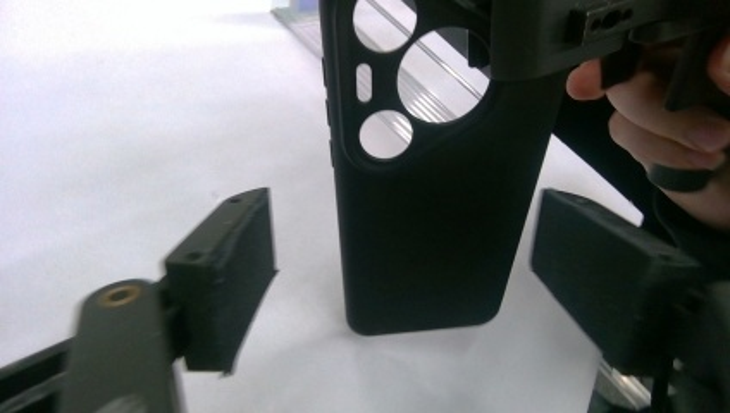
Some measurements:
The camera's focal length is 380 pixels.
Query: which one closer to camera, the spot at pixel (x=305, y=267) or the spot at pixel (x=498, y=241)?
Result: The spot at pixel (x=498, y=241)
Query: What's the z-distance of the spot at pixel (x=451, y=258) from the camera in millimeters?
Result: 157mm
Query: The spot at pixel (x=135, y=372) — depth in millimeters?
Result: 49mm
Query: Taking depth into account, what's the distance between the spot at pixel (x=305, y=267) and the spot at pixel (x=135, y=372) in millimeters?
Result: 165mm
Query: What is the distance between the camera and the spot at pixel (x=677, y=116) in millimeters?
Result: 150mm
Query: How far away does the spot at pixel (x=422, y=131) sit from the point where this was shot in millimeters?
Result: 122mm
